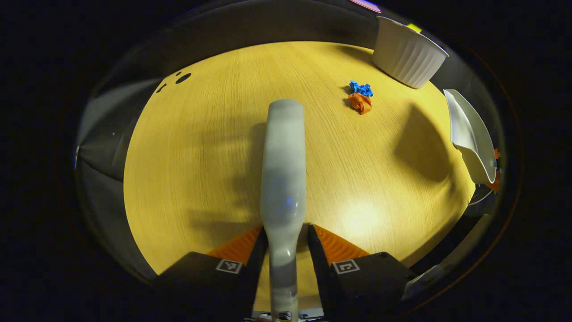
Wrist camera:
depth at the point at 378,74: 24.2cm
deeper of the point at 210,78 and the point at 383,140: The point at 210,78
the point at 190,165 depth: 15.8cm
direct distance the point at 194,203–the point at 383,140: 27.3cm
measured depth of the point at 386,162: 16.0cm
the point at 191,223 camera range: 13.2cm
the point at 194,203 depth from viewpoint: 14.1cm
